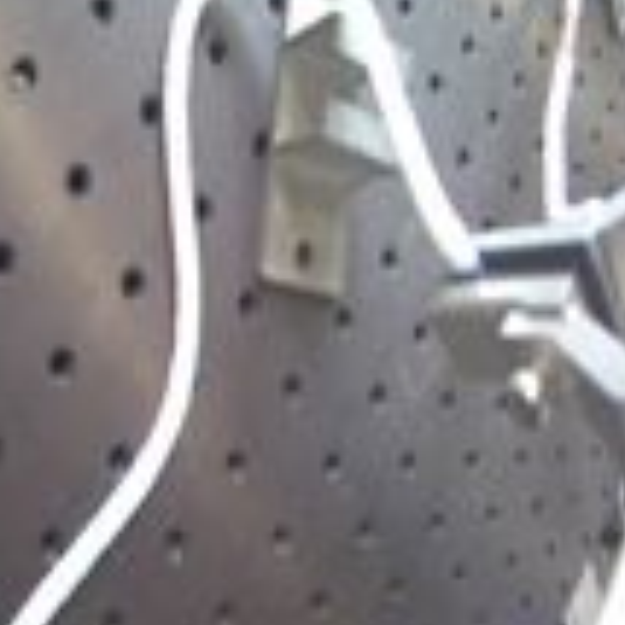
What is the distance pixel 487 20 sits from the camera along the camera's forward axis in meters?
0.228

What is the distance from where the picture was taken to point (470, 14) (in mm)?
222

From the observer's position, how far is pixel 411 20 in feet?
0.668

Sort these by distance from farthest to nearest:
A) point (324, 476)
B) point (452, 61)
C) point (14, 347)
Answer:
point (452, 61), point (324, 476), point (14, 347)

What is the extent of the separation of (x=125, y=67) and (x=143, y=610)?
10.7cm

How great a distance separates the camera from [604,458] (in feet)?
0.951

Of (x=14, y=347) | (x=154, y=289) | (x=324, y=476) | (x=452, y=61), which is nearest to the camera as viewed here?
(x=14, y=347)

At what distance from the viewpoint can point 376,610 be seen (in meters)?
0.201

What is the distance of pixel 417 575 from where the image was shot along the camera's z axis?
0.693ft

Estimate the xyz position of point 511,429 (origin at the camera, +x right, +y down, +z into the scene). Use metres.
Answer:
(0.081, 0.036, 0.241)

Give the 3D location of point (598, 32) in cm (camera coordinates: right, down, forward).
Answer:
(14.9, -11.0, 28.3)

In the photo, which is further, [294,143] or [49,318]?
[294,143]

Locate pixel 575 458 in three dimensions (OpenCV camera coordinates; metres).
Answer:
(0.126, 0.053, 0.273)

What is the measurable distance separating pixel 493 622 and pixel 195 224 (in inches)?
6.95

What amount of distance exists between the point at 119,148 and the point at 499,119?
0.152 meters

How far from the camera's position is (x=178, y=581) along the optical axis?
15.8 cm

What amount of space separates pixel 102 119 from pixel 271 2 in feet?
0.211

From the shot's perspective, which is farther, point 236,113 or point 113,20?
point 236,113

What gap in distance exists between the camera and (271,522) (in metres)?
0.176

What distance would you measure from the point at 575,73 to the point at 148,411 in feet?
0.754

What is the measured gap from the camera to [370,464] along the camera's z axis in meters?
0.197

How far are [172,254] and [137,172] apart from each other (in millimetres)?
18

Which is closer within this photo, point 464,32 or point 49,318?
point 49,318
